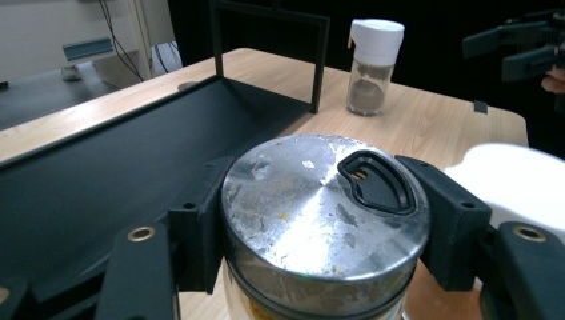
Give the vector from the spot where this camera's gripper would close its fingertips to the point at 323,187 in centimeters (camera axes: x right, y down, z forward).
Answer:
(0.2, 0.0, -3.3)

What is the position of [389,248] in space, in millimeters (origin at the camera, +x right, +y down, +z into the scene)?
(24, 20, 65)

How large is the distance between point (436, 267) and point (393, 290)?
0.067ft

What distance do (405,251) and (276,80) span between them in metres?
0.561

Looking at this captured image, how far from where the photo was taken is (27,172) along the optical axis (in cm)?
32.3

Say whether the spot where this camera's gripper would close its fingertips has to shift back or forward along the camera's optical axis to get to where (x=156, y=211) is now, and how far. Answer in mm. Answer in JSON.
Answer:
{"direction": "forward", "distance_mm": 173}

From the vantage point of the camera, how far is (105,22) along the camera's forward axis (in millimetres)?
1492

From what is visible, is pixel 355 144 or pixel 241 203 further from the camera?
pixel 355 144

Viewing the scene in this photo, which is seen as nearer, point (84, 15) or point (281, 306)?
point (281, 306)

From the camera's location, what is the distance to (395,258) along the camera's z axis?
0.063 metres

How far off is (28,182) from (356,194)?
375mm

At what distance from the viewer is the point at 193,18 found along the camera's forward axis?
1.467m

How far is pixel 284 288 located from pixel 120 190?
11.80 inches

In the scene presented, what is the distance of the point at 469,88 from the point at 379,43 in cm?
48.9

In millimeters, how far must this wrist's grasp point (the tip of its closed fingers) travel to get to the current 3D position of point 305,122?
356

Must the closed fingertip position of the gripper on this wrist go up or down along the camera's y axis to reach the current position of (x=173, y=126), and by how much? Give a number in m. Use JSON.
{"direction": "up", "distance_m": 0.057}

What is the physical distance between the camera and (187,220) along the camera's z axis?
6.9 centimetres

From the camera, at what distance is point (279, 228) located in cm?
7.0

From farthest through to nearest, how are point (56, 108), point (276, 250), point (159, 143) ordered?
1. point (56, 108)
2. point (159, 143)
3. point (276, 250)

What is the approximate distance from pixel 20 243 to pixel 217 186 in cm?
27.7

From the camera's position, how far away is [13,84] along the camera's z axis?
193.9cm

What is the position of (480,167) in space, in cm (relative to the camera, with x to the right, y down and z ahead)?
(10.4, 0.3, 15.0)

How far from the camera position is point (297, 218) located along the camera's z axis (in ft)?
0.236

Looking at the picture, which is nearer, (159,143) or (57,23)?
(159,143)

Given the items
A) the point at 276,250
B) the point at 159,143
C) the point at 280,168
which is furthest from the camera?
the point at 159,143

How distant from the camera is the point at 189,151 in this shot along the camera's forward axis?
367 mm

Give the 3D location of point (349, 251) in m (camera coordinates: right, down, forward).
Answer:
(0.015, 0.020, 0.064)
